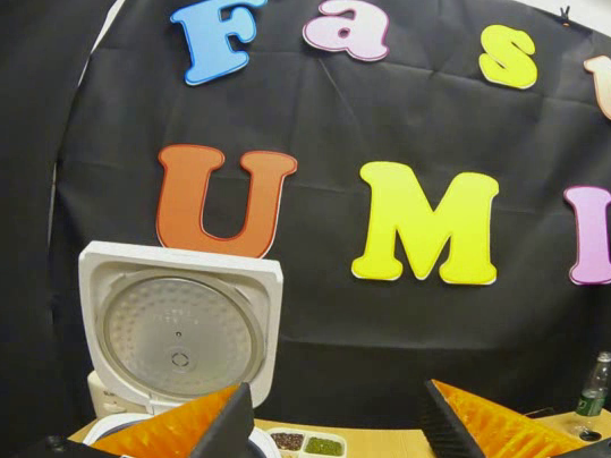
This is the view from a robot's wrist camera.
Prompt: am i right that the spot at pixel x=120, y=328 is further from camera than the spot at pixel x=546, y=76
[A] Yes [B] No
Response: B

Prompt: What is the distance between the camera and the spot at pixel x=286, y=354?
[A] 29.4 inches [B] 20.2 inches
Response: A

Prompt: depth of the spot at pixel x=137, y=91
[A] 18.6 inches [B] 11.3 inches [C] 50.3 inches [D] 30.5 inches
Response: D

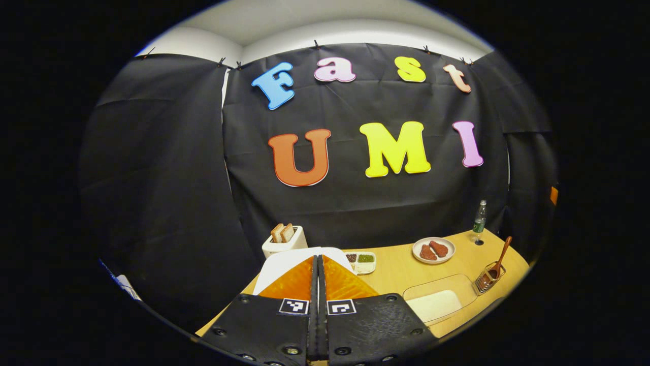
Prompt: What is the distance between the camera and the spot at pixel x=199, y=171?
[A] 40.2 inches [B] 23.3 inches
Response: B

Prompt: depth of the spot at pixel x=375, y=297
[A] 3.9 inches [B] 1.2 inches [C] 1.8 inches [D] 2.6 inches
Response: D

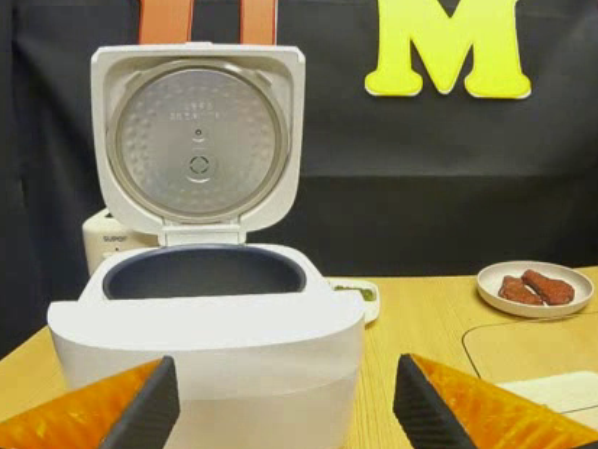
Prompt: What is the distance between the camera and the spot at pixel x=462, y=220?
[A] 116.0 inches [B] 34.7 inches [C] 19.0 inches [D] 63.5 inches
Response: B

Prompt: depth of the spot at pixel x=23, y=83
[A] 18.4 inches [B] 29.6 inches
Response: B

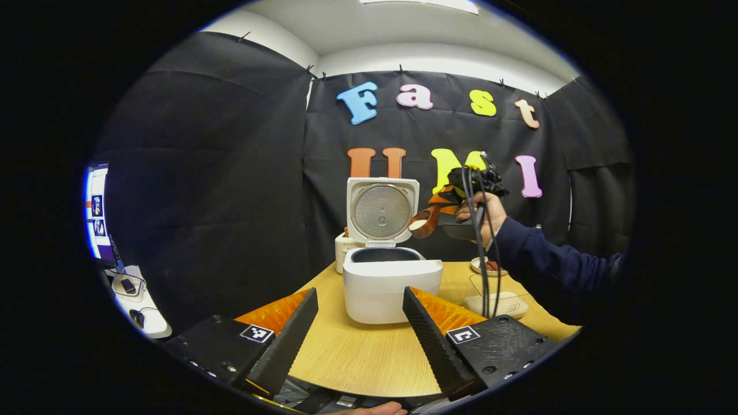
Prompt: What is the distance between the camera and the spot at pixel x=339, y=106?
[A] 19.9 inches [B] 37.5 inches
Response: B

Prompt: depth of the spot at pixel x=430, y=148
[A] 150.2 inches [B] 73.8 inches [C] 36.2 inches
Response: C

